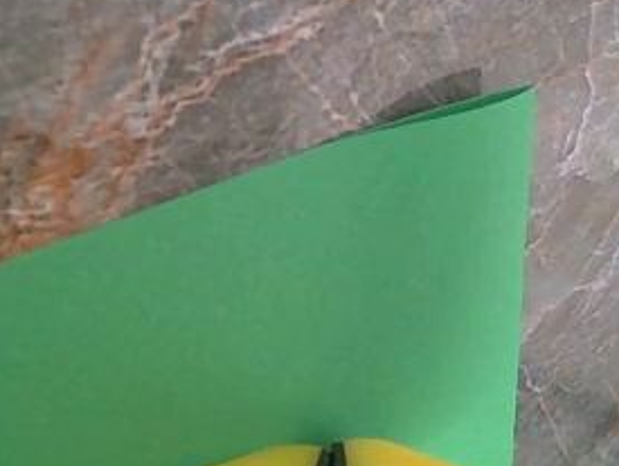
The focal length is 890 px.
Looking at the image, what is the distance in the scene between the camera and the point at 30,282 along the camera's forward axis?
0.214 ft

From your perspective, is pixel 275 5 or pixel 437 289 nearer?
pixel 275 5

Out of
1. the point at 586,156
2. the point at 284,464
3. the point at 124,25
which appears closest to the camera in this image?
the point at 124,25

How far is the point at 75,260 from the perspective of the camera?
6.7 centimetres

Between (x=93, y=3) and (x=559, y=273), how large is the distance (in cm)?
7.1

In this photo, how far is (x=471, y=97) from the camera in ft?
0.289

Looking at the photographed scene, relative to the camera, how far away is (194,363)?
7.7cm

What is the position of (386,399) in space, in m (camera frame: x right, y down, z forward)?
(0.008, 0.017, 0.094)

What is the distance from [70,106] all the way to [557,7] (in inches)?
2.11

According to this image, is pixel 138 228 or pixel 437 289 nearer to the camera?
pixel 138 228

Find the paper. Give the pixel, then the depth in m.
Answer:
(165, 352), 0.075 m

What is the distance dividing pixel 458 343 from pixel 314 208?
0.029 meters

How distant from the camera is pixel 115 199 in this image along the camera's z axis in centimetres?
6.8

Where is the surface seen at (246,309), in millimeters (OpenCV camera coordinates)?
(-5, 7, 78)

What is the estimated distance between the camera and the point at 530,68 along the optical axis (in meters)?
0.092

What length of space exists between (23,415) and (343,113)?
36 millimetres

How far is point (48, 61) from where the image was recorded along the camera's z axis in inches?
2.37

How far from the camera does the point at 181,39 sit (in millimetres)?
66
